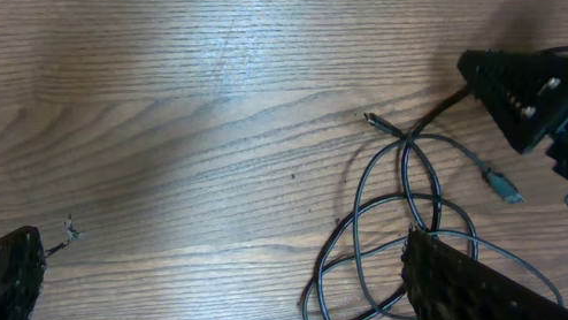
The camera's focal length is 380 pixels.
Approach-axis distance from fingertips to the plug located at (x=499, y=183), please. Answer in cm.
19.7
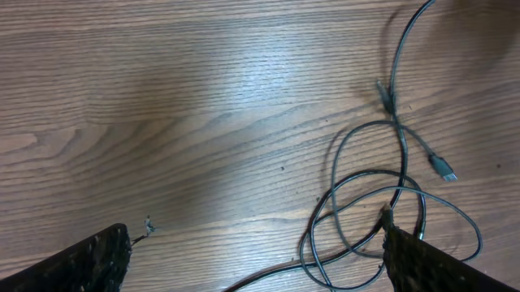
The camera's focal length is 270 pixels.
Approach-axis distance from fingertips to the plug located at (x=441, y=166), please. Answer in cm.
20.1
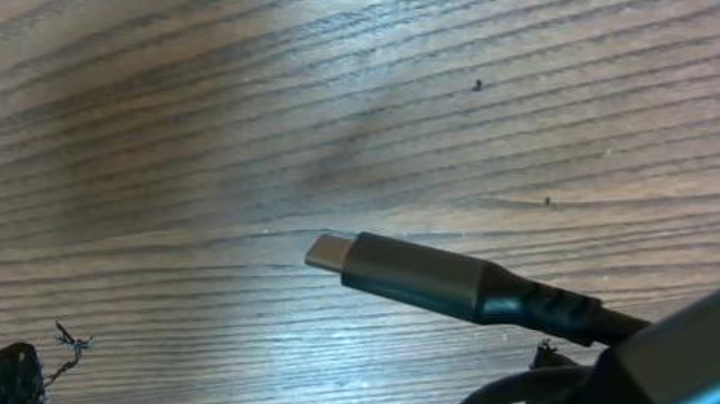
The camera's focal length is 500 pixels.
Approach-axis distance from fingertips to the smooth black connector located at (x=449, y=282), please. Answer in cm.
2.0
